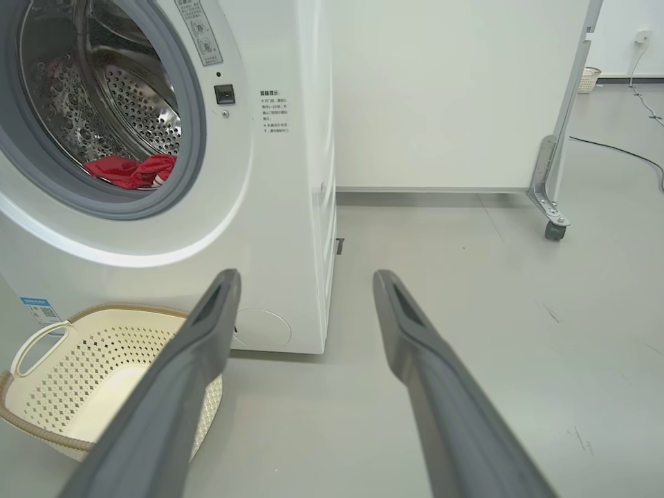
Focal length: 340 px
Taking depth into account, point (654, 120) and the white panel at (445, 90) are 61 in apart.
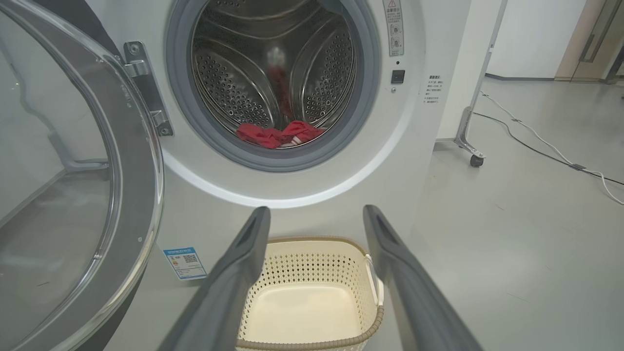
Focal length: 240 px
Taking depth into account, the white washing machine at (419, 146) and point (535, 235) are 23 in apart.
